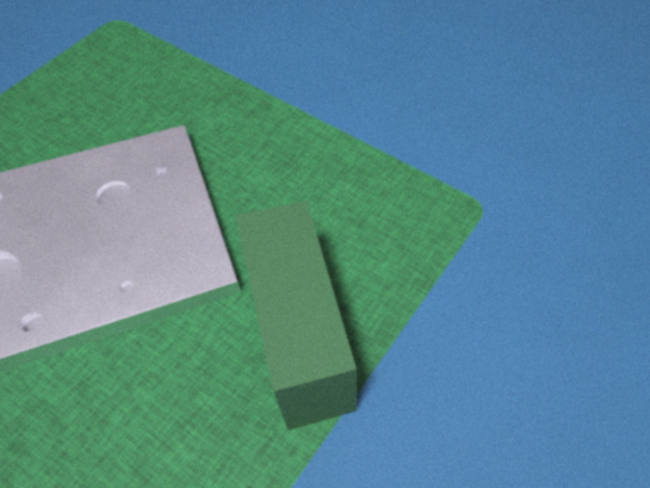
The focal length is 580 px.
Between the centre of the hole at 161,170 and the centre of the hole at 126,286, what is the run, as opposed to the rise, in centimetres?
9
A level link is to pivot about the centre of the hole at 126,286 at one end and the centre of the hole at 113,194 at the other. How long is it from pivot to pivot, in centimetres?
7
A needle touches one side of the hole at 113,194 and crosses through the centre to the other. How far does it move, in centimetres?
2
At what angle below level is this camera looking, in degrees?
55
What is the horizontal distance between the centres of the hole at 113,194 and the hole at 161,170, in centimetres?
3
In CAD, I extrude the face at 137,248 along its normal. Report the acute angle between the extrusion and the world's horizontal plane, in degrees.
90
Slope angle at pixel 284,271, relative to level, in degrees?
0
